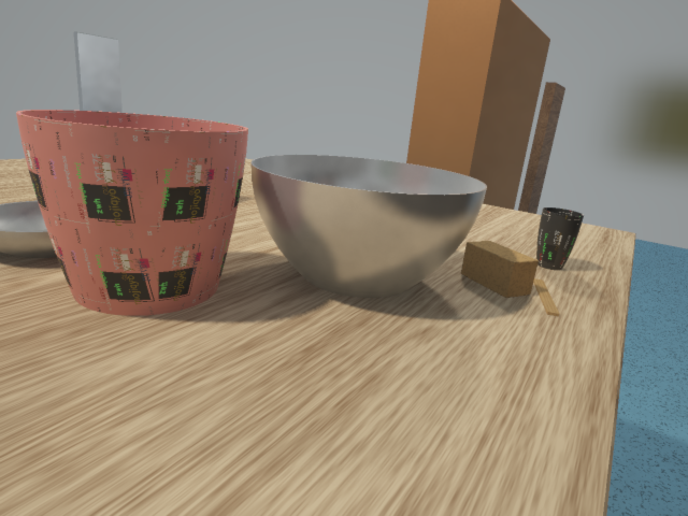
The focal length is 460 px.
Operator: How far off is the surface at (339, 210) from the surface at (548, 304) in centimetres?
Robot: 25.8
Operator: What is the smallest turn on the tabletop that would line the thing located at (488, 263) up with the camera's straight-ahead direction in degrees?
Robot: 29
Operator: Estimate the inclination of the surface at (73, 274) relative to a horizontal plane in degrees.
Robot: 77
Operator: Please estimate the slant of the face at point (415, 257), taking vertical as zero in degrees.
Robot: 27
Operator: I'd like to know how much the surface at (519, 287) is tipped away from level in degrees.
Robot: 90
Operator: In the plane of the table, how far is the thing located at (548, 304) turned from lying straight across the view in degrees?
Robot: 76
